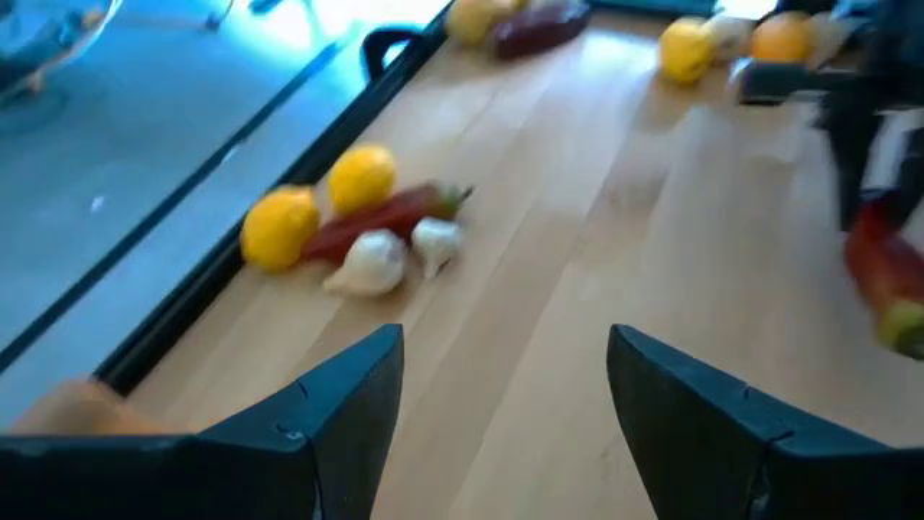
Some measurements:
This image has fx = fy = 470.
(1) Spatially speaking, is the gripper on the right-hand side of the lemon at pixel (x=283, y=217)?
Solution: Yes.
(2) To come in line with the gripper, should the small white garlic bulb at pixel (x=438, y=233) be moved right or left in this photo?
Solution: right
(3) Are the fingertips left or right of the pepper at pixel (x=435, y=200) from this viewpoint?
Solution: right
